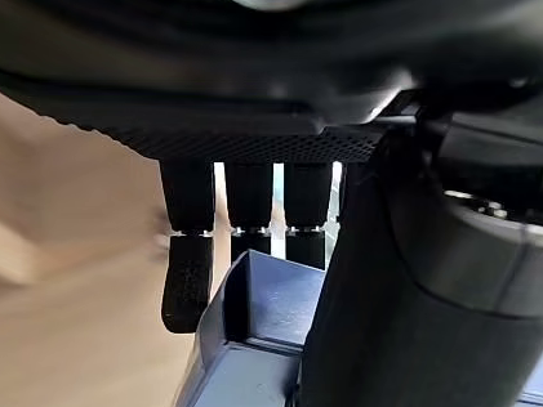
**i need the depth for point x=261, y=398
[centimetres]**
Around 10.1 centimetres.

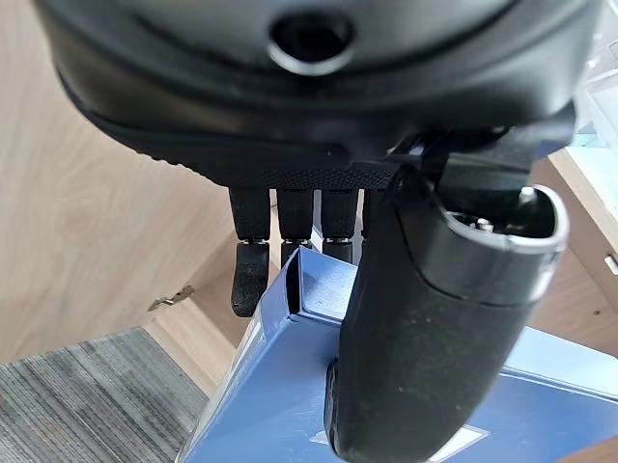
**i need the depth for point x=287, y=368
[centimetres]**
Around 10.3 centimetres.

